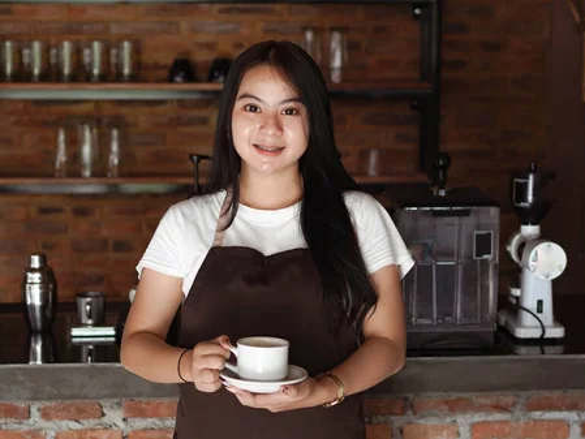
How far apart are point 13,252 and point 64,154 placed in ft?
1.73

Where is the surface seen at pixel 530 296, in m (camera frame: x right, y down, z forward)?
(0.59, 0.19, 2.70)

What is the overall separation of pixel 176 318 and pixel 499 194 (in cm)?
250

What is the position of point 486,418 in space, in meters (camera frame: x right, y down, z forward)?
(0.47, 0.48, 2.59)

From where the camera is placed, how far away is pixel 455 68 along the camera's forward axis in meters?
4.70

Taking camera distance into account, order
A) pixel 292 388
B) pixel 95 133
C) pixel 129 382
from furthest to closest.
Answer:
pixel 95 133, pixel 129 382, pixel 292 388

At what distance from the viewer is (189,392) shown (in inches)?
80.6

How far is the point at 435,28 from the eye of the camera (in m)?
4.46

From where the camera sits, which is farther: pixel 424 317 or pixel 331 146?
pixel 424 317

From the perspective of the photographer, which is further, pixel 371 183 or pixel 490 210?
pixel 371 183

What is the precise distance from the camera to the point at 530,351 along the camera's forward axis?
257 cm

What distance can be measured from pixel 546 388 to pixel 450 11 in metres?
2.50

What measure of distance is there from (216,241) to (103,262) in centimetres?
276

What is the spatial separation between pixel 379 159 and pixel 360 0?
0.70 meters

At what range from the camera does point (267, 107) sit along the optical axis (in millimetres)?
1921

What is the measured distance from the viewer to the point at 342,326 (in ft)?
6.53

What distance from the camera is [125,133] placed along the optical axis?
460cm

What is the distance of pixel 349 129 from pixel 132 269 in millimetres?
1128

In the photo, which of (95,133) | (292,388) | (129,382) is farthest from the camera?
(95,133)

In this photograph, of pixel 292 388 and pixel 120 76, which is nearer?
pixel 292 388

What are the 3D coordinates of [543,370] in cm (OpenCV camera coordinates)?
(58, 35, 251)

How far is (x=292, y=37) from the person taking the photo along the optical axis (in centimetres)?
457

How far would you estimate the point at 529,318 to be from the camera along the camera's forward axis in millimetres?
2692
